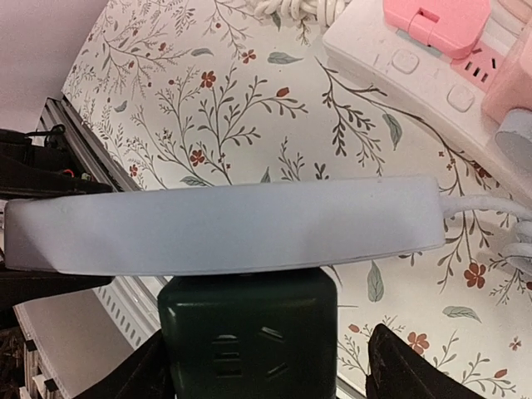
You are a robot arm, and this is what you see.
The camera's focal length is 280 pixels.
[request] If we drive the gripper forward 5cm, do the fingertips go past the point where they'd be even with the pink plug located at x=450, y=25?
A. No B. Yes
[reply] A.
[request] So in this frame, is the white power strip located at x=379, y=54 off to the right or the left of the gripper?
A. left B. right
[reply] B.
[request] Comparing the gripper with the pink plug located at x=450, y=25, is the gripper the one farther to the right?
A. No B. Yes
[reply] A.
[request] Which vertical direction in the frame moves the gripper toward the white power strip located at x=379, y=54?
A. up B. down
[reply] A.
